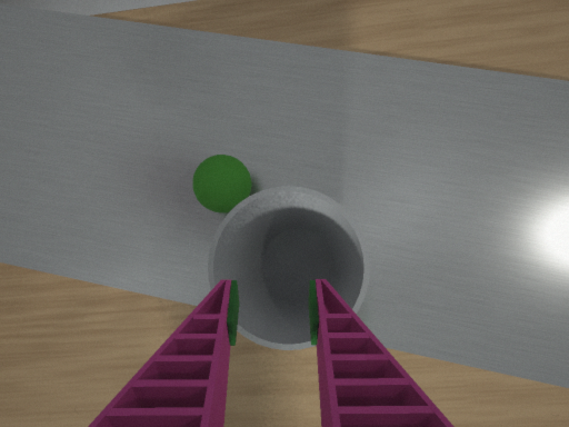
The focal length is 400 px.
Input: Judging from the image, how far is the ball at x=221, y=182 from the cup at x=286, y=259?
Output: My estimate is 76 millimetres.
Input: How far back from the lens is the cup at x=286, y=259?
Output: Maybe 302 millimetres.
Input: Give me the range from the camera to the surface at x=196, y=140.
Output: About 324 millimetres.
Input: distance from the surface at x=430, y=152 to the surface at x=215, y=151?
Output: Around 167 millimetres.
